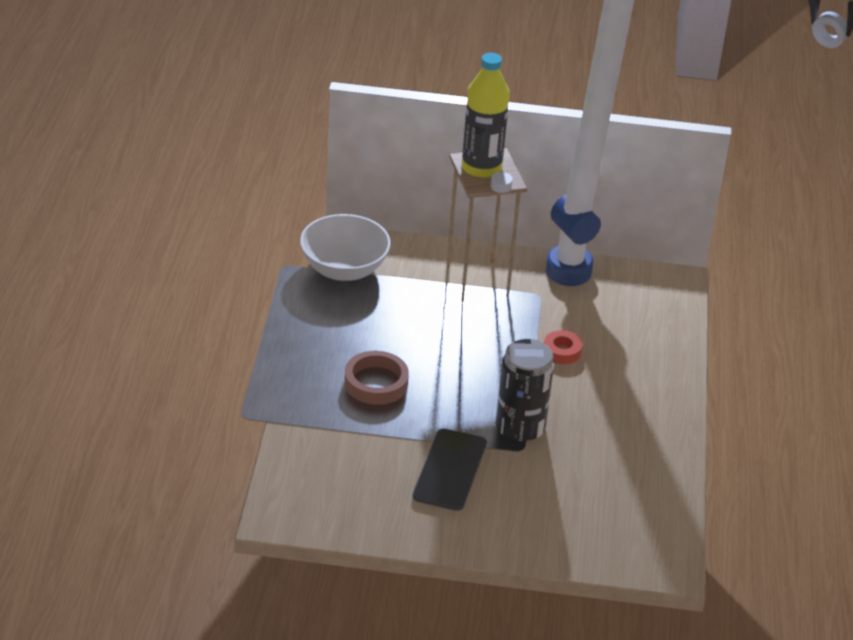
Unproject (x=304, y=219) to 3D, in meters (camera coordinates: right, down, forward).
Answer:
(-0.288, -0.238, 4.672)

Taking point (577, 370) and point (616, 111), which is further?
point (616, 111)

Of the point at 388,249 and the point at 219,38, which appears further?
the point at 219,38

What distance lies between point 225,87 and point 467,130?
2.104 meters

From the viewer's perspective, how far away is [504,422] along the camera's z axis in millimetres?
2972

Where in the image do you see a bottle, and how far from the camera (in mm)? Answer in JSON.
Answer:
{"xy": [486, 120], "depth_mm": 3056}

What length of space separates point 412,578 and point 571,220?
925mm

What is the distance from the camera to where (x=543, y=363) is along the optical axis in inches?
114.37

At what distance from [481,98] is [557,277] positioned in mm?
386

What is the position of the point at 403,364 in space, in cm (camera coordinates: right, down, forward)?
(-3.5, 6.8, 307.2)

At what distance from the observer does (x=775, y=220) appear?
15.683 ft

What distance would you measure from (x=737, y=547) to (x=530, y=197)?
0.904 metres

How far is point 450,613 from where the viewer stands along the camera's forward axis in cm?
374.1

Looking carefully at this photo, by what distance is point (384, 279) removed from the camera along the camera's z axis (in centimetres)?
327.1

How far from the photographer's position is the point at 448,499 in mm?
2871

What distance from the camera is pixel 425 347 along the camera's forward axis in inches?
123.76

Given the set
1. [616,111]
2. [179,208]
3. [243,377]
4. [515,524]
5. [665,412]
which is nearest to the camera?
[515,524]

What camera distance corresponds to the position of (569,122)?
11.072 ft
